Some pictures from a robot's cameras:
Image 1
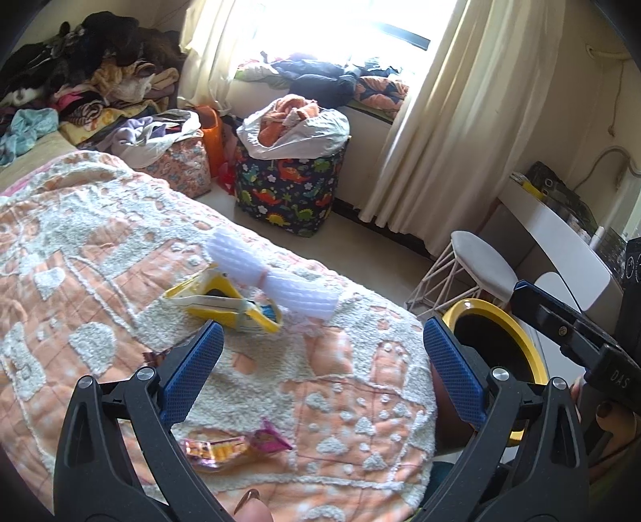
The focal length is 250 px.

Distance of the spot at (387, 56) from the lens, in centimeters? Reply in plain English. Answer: The estimated depth of the spot at (387, 56) from the camera is 121.3cm.
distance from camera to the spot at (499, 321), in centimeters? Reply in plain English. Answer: The spot at (499, 321) lies at roughly 37.0cm from the camera.
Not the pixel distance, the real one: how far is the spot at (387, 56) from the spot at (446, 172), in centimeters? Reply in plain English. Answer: The distance of the spot at (387, 56) from the spot at (446, 172) is about 93.3cm.
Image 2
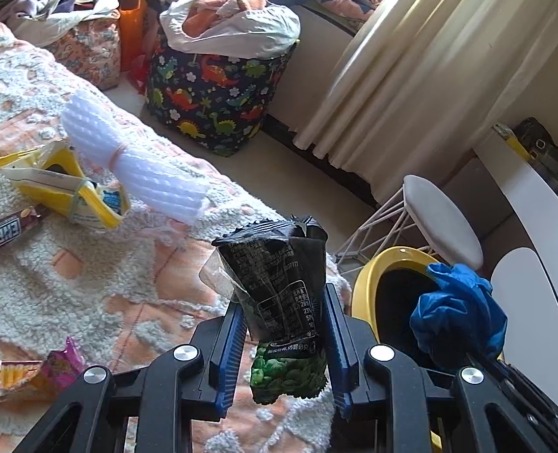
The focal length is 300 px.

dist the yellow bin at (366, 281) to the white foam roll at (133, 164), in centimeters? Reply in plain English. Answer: distance from the yellow bin at (366, 281) to the white foam roll at (133, 164) is roughly 23.0cm
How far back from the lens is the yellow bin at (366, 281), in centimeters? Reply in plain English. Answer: The distance from the camera to the yellow bin at (366, 281) is 28.1cm.
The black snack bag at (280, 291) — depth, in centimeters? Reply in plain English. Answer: The distance between the lens and the black snack bag at (280, 291) is 10.8cm.
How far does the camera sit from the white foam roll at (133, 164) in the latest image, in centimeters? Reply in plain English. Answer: In camera coordinates, the white foam roll at (133, 164) in the latest image has a depth of 19.7cm.
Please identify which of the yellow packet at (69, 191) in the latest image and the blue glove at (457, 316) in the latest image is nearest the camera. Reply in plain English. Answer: Of the yellow packet at (69, 191) in the latest image and the blue glove at (457, 316) in the latest image, the shallower in depth is the blue glove.
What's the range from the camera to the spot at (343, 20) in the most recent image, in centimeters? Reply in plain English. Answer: The range from the camera to the spot at (343, 20) in the most recent image is 106.1cm.
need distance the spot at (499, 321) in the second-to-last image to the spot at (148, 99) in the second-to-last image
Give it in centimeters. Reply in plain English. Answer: The real-world distance between the spot at (499, 321) in the second-to-last image and the spot at (148, 99) in the second-to-last image is approximately 185.4cm.
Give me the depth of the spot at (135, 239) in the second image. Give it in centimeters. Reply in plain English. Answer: Looking through the camera, the spot at (135, 239) in the second image is about 20.5cm away.
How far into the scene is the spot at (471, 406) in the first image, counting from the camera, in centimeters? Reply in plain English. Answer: The spot at (471, 406) in the first image sits 6.0cm from the camera.
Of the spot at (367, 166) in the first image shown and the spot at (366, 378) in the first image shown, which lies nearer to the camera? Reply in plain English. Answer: Of the spot at (366, 378) in the first image shown and the spot at (367, 166) in the first image shown, the one nearer the lens is the spot at (366, 378) in the first image shown.
